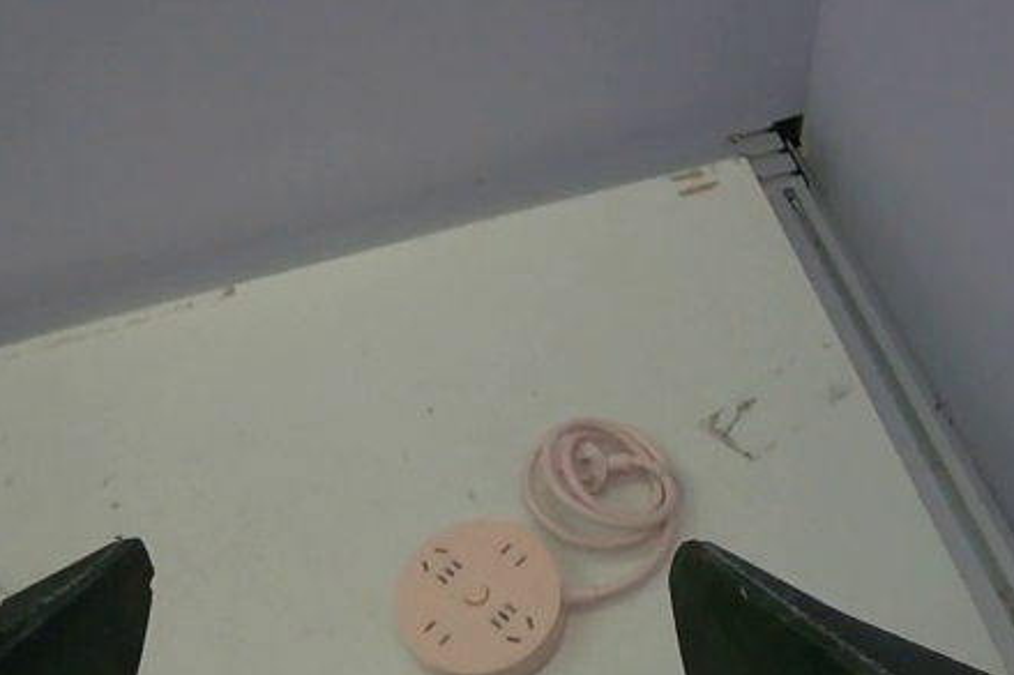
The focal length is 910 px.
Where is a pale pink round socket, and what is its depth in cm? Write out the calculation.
Position in the image: (478, 600)
Edges: (397, 605), (561, 605)
Span in the image = 561 - 397 = 164 px
True span ≈ 9.8 cm
Depth = focal length · true span / span in the image = 910 · 9.8 / 164 = 54.4 cm
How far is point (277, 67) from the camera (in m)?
0.670
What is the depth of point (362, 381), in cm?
68.9
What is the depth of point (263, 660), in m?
0.577
